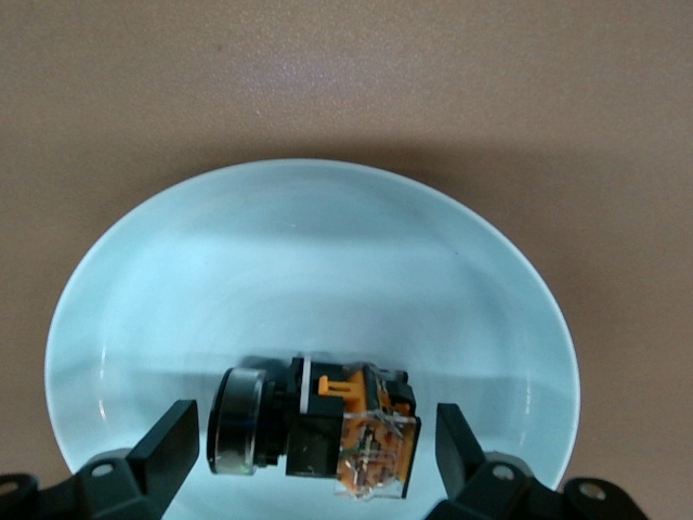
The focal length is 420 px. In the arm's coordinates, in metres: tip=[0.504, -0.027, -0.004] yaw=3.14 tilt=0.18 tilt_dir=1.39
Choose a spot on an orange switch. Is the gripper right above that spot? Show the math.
Orange switch: at (324, 428)
Where the gripper would land: (321, 414)
Offset right in the picture ≈ 0.004 m
Offset up in the picture ≈ 0.016 m (measured parallel to the ground, though from here the point appears below the landing spot)
Picture right, in the arm's axes = (cos(yaw), sin(yaw)) = (cos(3.14), sin(3.14)) = (-1.000, 0.002)
Picture up, in the arm's axes = (-sin(yaw), cos(yaw)) = (-0.002, -1.000)
Move = offset right * picture right + offset up * picture up = 0.004 * (-1.000, 0.002) + 0.016 * (-0.002, -1.000) = (-0.004, -0.016) m
Goal = tip + move = (0.504, -0.027) + (-0.004, -0.016) = (0.500, -0.043) m
Length of the move = sqrt((-0.004)^2 + (-0.016)^2) = 0.016 m
Lined up (within 0.02 m)? 0.016 < 0.02, so yes
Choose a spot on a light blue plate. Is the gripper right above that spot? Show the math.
Light blue plate: at (315, 248)
Where the gripper would land: (321, 414)
Offset right in the picture ≈ 0.000 m
Offset up in the picture ≈ 0.067 m
Picture right, in the arm's axes = (cos(yaw), sin(yaw)) = (cos(3.14), sin(3.14)) = (-1.000, 0.002)
Picture up, in the arm's axes = (-sin(yaw), cos(yaw)) = (-0.002, -1.000)
Move = offset right * picture right + offset up * picture up = 0.000 * (-1.000, 0.002) + 0.067 * (-0.002, -1.000) = (0.000, -0.067) m
Goal = tip + move = (0.504, -0.027) + (0.000, -0.067) = (0.504, -0.094) m
Length of the move = sqrt(0.000^2 + (-0.067)^2) = 0.067 m
Lined up (within 0.02 m)? 0.067 >= 0.02, so no
